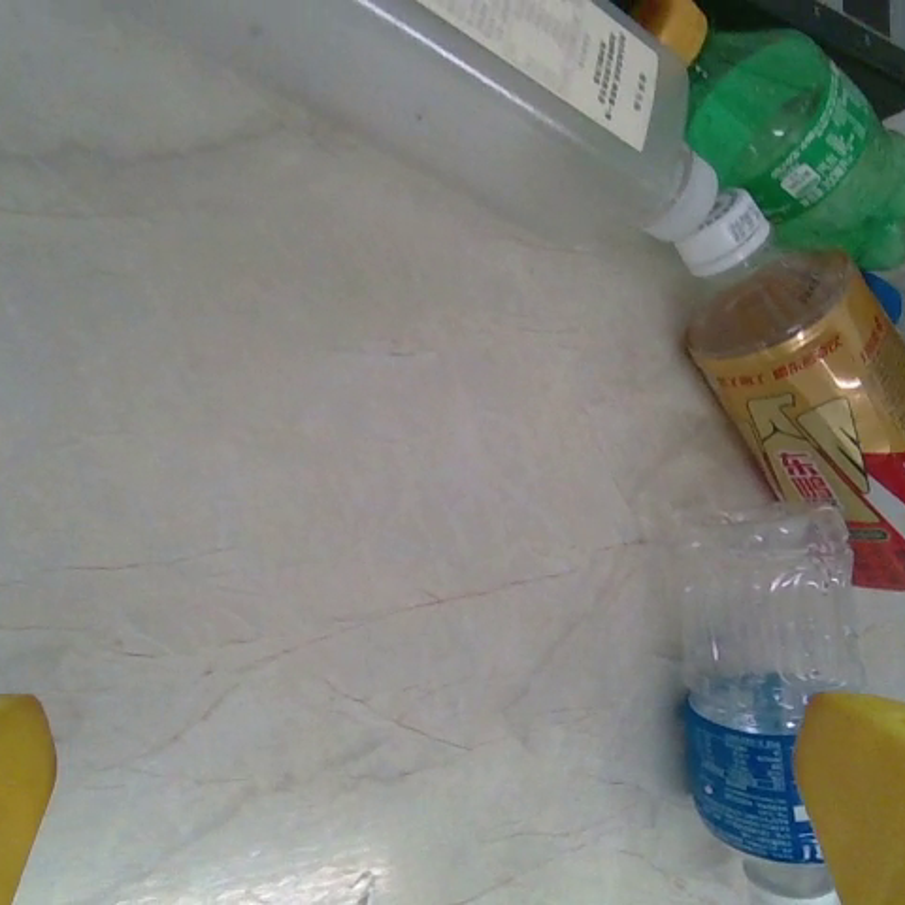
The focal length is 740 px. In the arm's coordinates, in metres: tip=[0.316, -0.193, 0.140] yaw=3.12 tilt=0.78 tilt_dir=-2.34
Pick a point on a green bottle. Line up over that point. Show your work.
Green bottle: pixel (807, 142)
Going straight down, the gripper lands at: (158, 624)
Offset right in the image: about 0.207 m
Offset up in the image: about 0.163 m
Image right, in the arm's axes = (cos(yaw), sin(yaw)) = (cos(3.12), sin(3.12)) = (-1.000, 0.022)
Image up, in the arm's axes = (-sin(yaw), cos(yaw)) = (-0.022, -1.000)
Move = offset right * image right + offset up * image up = 0.207 * (-1.000, 0.022) + 0.163 * (-0.022, -1.000) = (-0.211, -0.158) m
Target = tip + move = (0.316, -0.193) + (-0.211, -0.158) = (0.105, -0.351) m
Length of the move = sqrt((-0.211)^2 + (-0.158)^2) = 0.264 m
Lined up before the move (within 0.02 m)? 0.264 >= 0.02, so no
